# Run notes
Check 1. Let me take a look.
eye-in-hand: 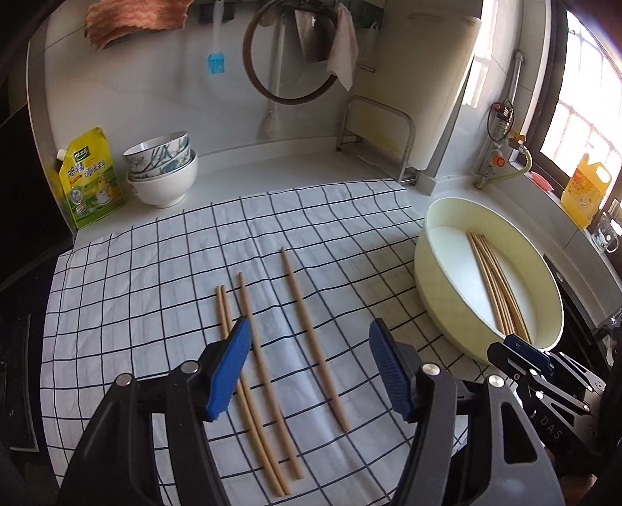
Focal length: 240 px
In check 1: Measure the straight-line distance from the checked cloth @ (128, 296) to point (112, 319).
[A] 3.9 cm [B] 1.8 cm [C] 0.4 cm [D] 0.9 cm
[A] 3.9 cm
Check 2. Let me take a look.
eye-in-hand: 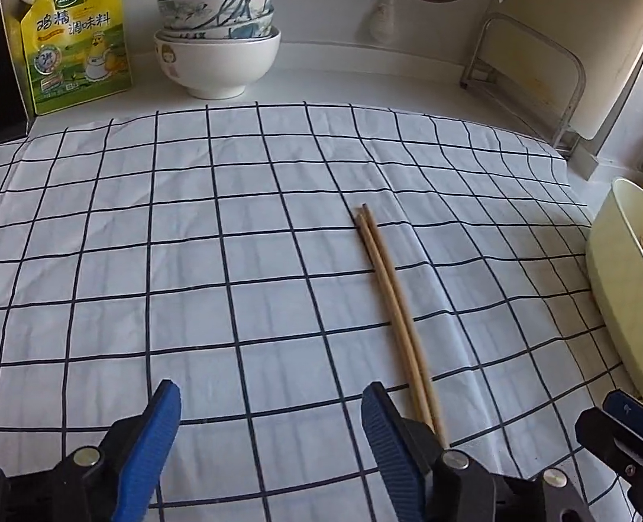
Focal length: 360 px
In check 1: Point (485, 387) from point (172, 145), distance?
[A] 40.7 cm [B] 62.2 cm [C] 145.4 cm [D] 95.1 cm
[A] 40.7 cm
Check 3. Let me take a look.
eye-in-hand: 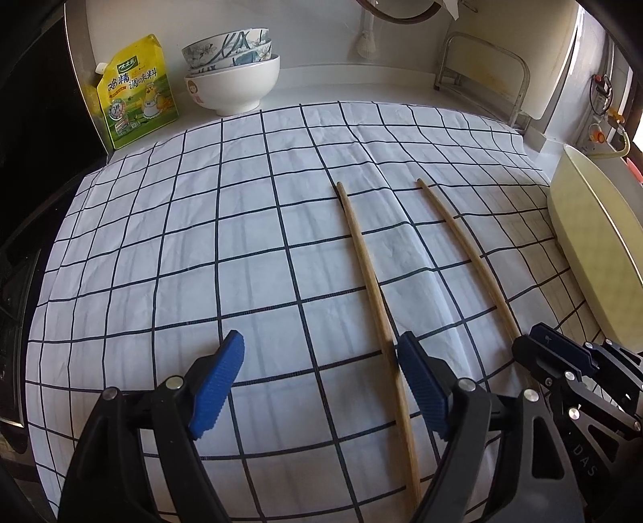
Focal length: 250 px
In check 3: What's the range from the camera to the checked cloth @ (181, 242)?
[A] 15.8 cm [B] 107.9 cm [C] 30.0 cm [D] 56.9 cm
[A] 15.8 cm
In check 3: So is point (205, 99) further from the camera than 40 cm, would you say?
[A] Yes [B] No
[B] No
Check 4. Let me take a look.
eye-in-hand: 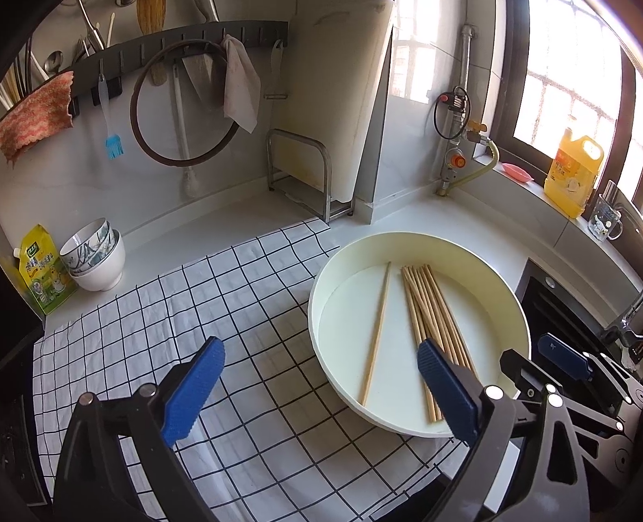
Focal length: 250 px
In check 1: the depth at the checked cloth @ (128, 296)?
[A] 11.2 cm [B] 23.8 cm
[B] 23.8 cm
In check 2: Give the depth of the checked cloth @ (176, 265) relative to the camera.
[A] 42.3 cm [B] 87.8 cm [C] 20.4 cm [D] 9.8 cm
[C] 20.4 cm
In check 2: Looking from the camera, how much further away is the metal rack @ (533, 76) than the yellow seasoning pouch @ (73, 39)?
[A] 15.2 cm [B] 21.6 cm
[A] 15.2 cm
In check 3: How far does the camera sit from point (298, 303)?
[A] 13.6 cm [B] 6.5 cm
[A] 13.6 cm
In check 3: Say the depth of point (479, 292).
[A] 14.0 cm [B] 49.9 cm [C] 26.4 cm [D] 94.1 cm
[A] 14.0 cm
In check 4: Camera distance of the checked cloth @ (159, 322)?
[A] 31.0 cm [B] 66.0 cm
[A] 31.0 cm
